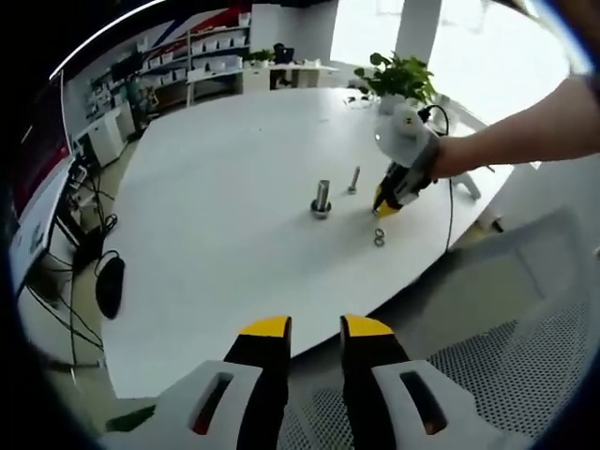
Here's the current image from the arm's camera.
how far away is pixel x=448, y=148 from the camera in this shot -> 8.1 in
how far away is the large stud at x=322, y=197 from the camera in this shot -> 12.3 in
how far away is pixel x=226, y=351 from the camera in this shot -> 7.7 in
how far away is pixel x=457, y=158 from the camera in this shot -> 7.9 in
how far away is pixel x=309, y=233 from the camera in this shot -> 12.6 in
how far away is pixel x=425, y=323 from the camera in this shot -> 9.2 in
How far back from the lens is pixel x=183, y=98? -> 126.8 in
